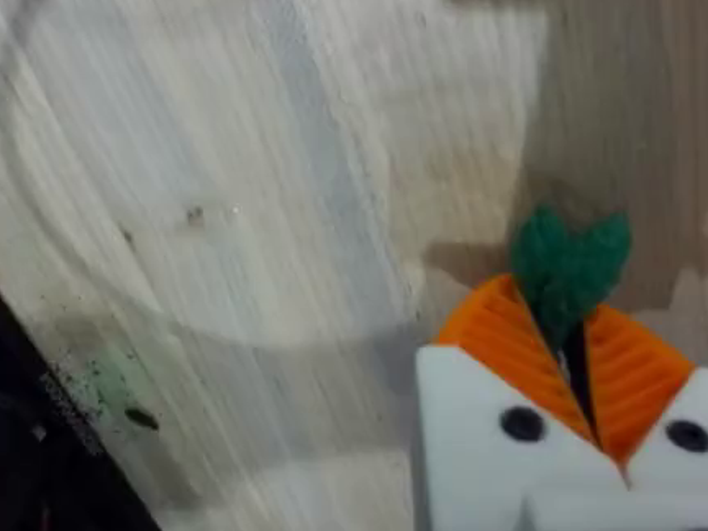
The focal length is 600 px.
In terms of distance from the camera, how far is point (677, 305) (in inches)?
7.55

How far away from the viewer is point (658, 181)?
175 millimetres

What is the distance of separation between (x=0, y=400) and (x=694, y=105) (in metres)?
0.264

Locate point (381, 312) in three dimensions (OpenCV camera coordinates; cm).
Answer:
(1.0, 1.7, 21.2)

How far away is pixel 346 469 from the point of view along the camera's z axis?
24.9 centimetres

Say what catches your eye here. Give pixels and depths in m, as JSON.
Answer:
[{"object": "dark-green leafy vegetable", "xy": [571, 266], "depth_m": 0.189}]

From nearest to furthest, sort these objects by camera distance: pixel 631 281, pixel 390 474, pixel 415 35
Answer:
pixel 415 35
pixel 631 281
pixel 390 474

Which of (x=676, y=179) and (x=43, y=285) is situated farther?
(x=43, y=285)

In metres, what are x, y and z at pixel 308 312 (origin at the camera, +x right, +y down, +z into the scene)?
(-0.016, 0.017, 0.217)

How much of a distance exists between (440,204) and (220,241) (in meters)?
0.077

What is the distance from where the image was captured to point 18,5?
0.185m

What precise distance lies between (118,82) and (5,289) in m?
0.099

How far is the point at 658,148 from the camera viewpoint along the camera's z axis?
171 mm

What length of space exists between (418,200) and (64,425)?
17.5 centimetres

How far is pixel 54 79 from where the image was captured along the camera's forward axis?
19.4 centimetres

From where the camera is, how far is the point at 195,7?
0.176 metres

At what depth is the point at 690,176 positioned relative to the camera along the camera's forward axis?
17.3 centimetres

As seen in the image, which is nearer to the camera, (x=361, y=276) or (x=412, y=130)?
(x=412, y=130)
